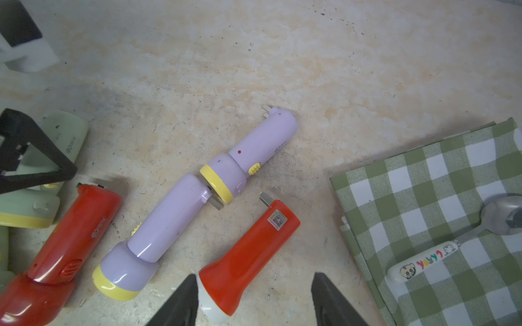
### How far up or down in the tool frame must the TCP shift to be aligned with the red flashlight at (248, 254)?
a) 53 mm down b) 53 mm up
a)

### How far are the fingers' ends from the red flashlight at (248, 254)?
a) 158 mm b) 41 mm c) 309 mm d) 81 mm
d)

